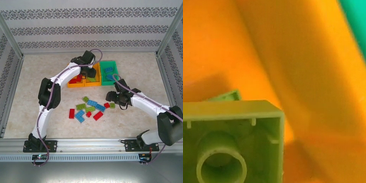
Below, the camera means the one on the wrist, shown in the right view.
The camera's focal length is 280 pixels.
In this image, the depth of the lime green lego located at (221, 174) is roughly 7.9 centimetres.
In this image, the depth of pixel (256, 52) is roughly 17.0 centimetres.
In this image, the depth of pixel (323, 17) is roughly 10.4 centimetres.
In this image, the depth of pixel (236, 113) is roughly 7.2 centimetres.
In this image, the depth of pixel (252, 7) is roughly 14.8 centimetres.
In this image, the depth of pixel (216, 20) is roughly 16.4 centimetres.
